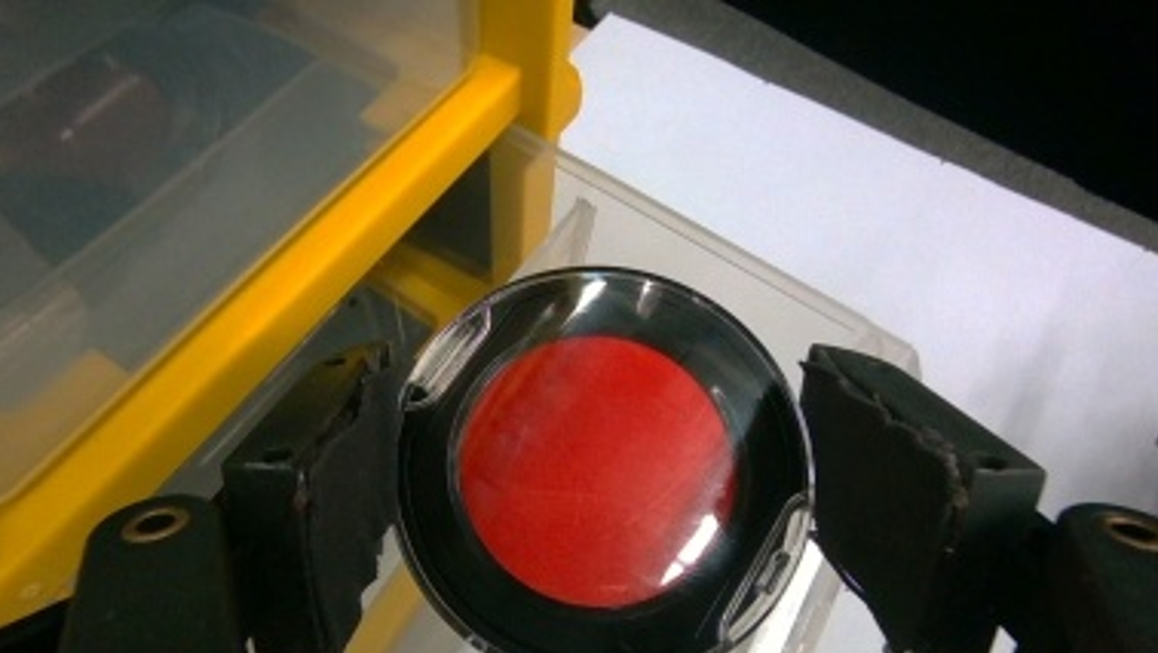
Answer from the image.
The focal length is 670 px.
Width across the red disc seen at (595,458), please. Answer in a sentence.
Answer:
The true width of the red disc seen at (595,458) is 0.034 meters.
